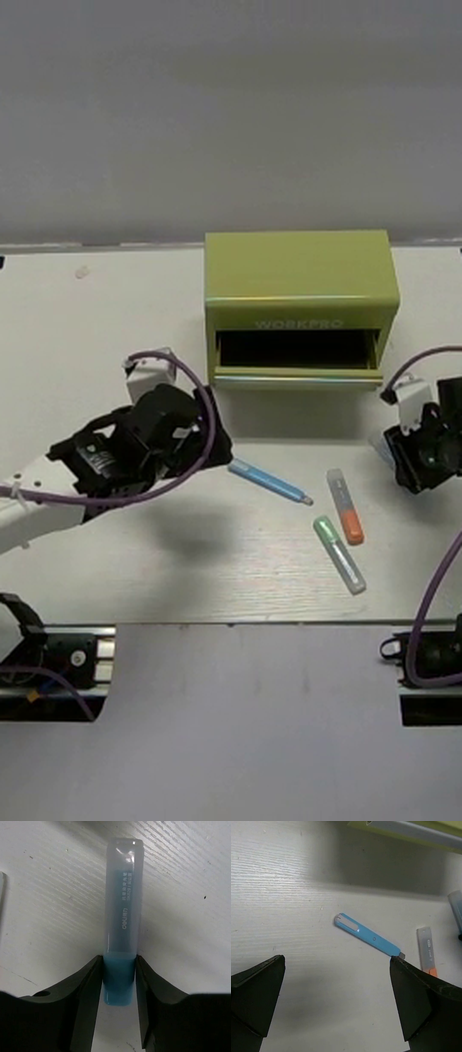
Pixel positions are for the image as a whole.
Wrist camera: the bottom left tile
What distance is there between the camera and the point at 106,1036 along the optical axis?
176 mm

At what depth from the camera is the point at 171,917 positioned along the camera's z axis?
136 mm

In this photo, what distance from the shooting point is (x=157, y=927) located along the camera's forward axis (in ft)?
0.457

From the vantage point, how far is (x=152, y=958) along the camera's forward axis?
147mm

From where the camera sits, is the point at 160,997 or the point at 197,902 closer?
the point at 160,997

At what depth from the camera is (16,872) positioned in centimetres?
13.4

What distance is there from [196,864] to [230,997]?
114 mm

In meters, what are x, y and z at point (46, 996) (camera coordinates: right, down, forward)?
(-0.026, 0.022, 0.070)

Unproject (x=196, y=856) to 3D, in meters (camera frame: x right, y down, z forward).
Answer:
(0.054, -0.053, 0.122)

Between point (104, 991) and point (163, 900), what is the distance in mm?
83

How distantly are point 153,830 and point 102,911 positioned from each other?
2.47 inches

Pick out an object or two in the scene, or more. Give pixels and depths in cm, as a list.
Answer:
- short light-blue marker (123, 941): 13.2 cm

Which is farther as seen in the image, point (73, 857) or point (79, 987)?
point (73, 857)

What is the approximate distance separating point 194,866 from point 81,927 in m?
0.091

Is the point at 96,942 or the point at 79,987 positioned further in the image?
the point at 96,942

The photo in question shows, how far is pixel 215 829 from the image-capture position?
0.382 ft

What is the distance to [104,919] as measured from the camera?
140mm

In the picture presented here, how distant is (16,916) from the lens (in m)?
0.144
